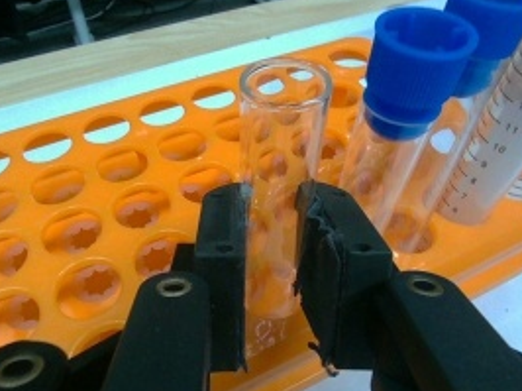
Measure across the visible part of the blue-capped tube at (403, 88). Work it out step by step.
True size ~ 3.6 cm
Opposite edges: (358, 201), (435, 10)
Size in the image = sqrt((435 - 358)**2 + (201 - 10)**2) = 206 px
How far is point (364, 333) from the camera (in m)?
0.078
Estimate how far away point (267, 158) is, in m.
0.069
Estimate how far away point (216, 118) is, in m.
0.166
